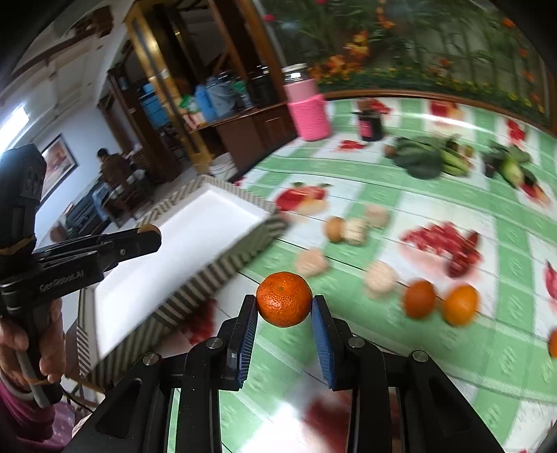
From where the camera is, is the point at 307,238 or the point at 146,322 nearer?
the point at 146,322

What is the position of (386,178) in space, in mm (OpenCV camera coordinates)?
(156, -101, 276)

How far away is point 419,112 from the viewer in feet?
1.169

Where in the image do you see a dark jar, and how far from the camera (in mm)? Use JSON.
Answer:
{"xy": [370, 125], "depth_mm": 350}

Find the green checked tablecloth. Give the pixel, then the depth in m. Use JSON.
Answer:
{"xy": [435, 348], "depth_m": 0.120}

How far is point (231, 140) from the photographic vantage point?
4.958ft

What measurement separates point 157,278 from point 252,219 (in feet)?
0.525

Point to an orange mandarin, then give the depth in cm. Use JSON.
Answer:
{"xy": [284, 299], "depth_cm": 11.1}

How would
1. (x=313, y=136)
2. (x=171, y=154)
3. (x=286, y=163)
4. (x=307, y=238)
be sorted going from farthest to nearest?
(x=171, y=154), (x=313, y=136), (x=286, y=163), (x=307, y=238)

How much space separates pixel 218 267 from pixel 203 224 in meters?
0.135

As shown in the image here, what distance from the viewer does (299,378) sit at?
14.2 centimetres

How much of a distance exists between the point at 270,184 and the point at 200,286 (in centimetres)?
22.4

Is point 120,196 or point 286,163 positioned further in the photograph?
point 120,196

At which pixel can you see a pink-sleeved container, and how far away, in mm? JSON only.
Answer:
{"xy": [308, 108], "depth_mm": 389}

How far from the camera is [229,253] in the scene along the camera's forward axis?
214 millimetres

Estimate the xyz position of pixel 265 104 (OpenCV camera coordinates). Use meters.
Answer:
(-0.102, -0.972, 1.223)

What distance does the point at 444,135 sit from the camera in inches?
12.71

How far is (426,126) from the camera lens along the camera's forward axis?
35.2cm

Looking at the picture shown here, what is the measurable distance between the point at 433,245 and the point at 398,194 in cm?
9.5

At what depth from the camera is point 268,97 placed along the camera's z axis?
117.8cm

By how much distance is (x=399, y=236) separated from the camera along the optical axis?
203 mm
